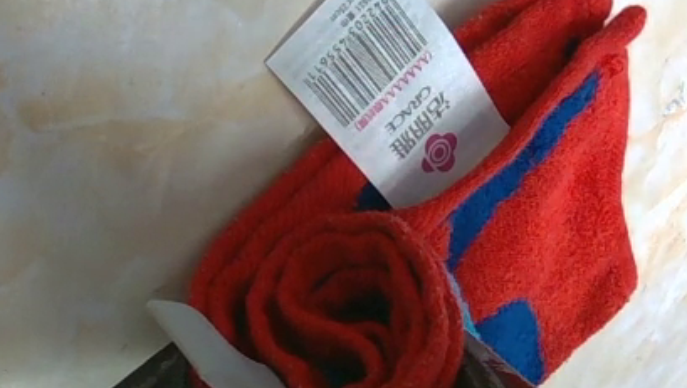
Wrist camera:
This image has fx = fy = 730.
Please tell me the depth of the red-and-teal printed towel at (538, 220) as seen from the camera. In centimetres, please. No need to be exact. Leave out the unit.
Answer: 18
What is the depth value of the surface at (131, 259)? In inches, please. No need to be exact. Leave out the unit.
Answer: 5
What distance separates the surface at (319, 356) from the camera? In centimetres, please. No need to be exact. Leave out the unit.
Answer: 13
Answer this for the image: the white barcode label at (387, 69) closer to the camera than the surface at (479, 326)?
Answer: yep
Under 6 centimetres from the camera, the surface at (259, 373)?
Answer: nope
